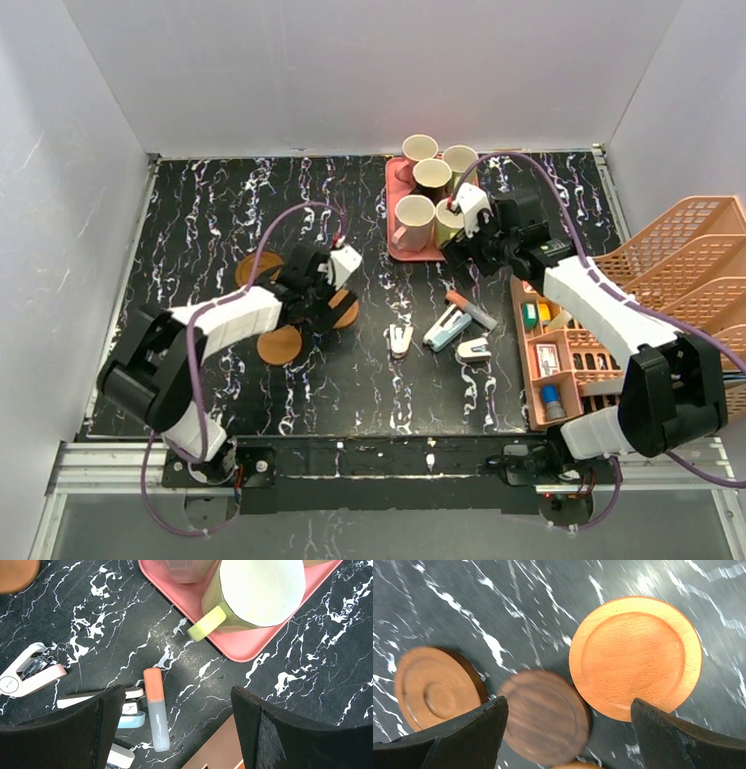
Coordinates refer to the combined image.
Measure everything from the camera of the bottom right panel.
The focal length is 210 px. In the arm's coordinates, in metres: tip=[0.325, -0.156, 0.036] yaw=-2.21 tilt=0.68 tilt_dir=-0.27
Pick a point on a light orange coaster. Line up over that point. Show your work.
Light orange coaster: at (634, 657)
Going straight down, the gripper lands at: (574, 693)
Gap right in the image ≈ 0.044 m
Gap up in the image ≈ 0.031 m
Image right, in the arm's axes = (cos(yaw), sin(yaw)) = (cos(-2.21), sin(-2.21)) = (-0.597, -0.803)
Image up, in the arm's axes = (-sin(yaw), cos(yaw)) = (0.803, -0.597)
Move = gap right × image right + gap up × image up = 0.044 × (-0.597, -0.803) + 0.031 × (0.803, -0.597) = (-0.001, -0.054) m
Goal = tip + move = (0.325, -0.156) + (-0.001, -0.054) = (0.324, -0.210) m
Length of the move = √((-0.001)² + (-0.054)²) = 0.054 m
Lined up before moving (within 0.02 m)? 0.054 ≥ 0.02, so no
